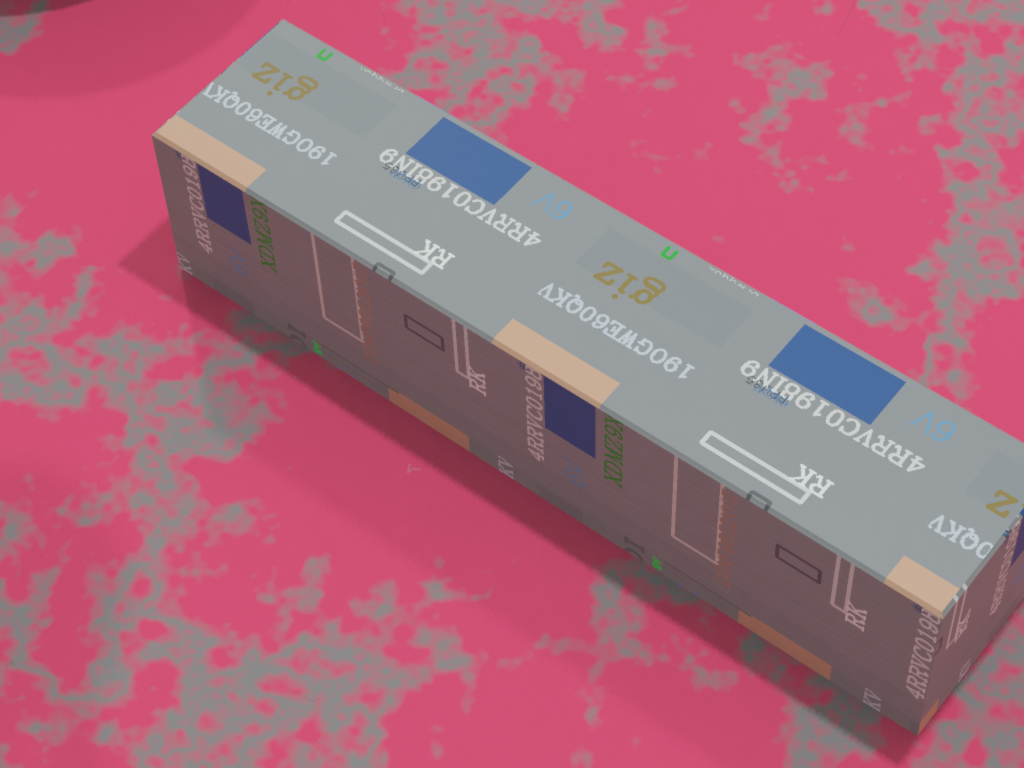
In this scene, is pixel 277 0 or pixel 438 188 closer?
pixel 438 188

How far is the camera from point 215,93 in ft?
1.78

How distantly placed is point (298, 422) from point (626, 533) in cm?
7.9

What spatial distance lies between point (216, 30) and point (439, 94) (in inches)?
2.36

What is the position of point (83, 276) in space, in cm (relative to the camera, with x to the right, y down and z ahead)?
(-9.8, -2.5, 57.4)

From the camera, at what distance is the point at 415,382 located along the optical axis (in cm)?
53.6

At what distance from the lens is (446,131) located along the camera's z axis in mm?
534

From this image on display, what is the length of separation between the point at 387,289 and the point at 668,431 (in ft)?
0.23

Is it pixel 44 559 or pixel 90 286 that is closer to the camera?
pixel 44 559

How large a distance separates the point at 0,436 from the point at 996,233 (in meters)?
0.23

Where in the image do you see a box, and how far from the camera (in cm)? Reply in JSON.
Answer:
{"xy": [605, 369], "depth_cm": 49.6}

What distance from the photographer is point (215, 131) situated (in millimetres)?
536

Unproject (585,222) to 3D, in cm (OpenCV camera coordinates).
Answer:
(1.5, -3.3, 51.9)

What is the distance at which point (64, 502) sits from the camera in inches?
21.17

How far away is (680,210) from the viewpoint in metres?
0.58

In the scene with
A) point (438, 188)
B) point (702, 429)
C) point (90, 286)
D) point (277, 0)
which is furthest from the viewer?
point (277, 0)

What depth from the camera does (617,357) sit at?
49.8cm

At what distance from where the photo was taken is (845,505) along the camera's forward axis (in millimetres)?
476
